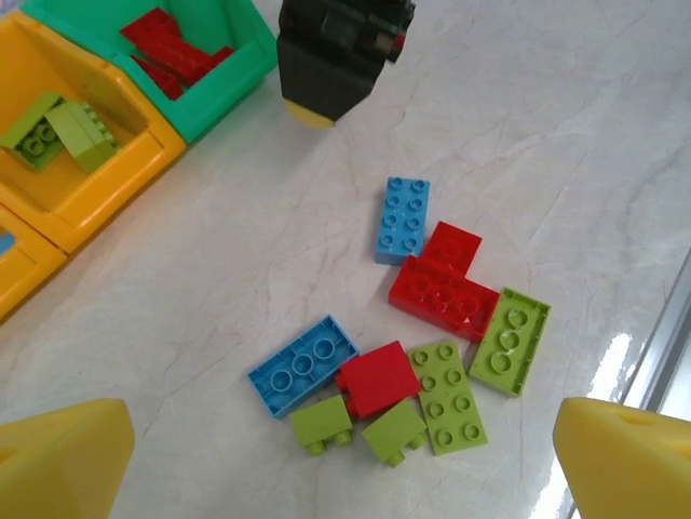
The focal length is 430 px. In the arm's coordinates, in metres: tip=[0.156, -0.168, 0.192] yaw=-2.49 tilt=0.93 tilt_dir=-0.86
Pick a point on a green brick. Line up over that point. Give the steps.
Green brick: at (507, 348)
Where the gripper would land: (364, 457)
Gap right in the image ~ 0.092 m
Gap up in the image ~ 0.059 m
Image right, in the arm's axes = (cos(yaw), sin(yaw)) = (cos(-2.49), sin(-2.49)) = (-0.795, -0.606)
Image up, in the arm's axes = (-sin(yaw), cos(yaw)) = (0.606, -0.795)
Move = gap right * image right + gap up * image up = 0.092 * (-0.795, -0.606) + 0.059 * (0.606, -0.795) = (-0.037, -0.103) m
New position = tip + move = (0.156, -0.168) + (-0.037, -0.103) = (0.119, -0.271) m
Length of the move = sqrt((-0.037)**2 + (-0.103)**2) = 0.109 m
Lined up before the move (within 0.02 m)? 0.109 >= 0.02, so no
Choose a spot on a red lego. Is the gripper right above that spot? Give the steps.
Red lego: at (378, 378)
Where the gripper would land: (364, 457)
Gap right in the image ~ 0.010 m
Gap up in the image ~ 0.040 m
Image right, in the arm's axes = (cos(yaw), sin(yaw)) = (cos(-2.49), sin(-2.49)) = (-0.795, -0.606)
Image up, in the arm's axes = (-sin(yaw), cos(yaw)) = (0.606, -0.795)
Move = gap right * image right + gap up * image up = 0.010 * (-0.795, -0.606) + 0.040 * (0.606, -0.795) = (0.016, -0.038) m
New position = tip + move = (0.156, -0.168) + (0.016, -0.038) = (0.172, -0.206) m
Length of the move = sqrt(0.016**2 + (-0.038)**2) = 0.041 m
Lined up (within 0.02 m)? 0.041 >= 0.02, so no
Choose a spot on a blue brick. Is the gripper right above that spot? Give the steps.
Blue brick: at (306, 364)
Where the gripper would land: (364, 457)
Gap right in the image ~ -0.034 m
Gap up in the image ~ 0.052 m
Image right, in the arm's axes = (cos(yaw), sin(yaw)) = (cos(-2.49), sin(-2.49)) = (-0.795, -0.606)
Image up, in the arm's axes = (-sin(yaw), cos(yaw)) = (0.606, -0.795)
Move = gap right * image right + gap up * image up = -0.034 * (-0.795, -0.606) + 0.052 * (0.606, -0.795) = (0.059, -0.021) m
New position = tip + move = (0.156, -0.168) + (0.059, -0.021) = (0.215, -0.189) m
Length of the move = sqrt(0.059**2 + (-0.021)**2) = 0.063 m
Lined up (within 0.02 m)? 0.063 >= 0.02, so no
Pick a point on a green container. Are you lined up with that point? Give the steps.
Green container: at (212, 24)
Where the gripper would land: (364, 457)
Gap right in the image ~ -0.127 m
Gap up in the image ~ 0.362 m
Image right, in the arm's axes = (cos(yaw), sin(yaw)) = (cos(-2.49), sin(-2.49)) = (-0.795, -0.606)
Image up, in the arm's axes = (-sin(yaw), cos(yaw)) = (0.606, -0.795)
Move = gap right * image right + gap up * image up = -0.127 * (-0.795, -0.606) + 0.362 * (0.606, -0.795) = (0.320, -0.211) m
New position = tip + move = (0.156, -0.168) + (0.320, -0.211) = (0.476, -0.379) m
Length of the move = sqrt(0.320**2 + (-0.211)**2) = 0.383 m
Lined up (within 0.02 m)? 0.383 >= 0.02, so no
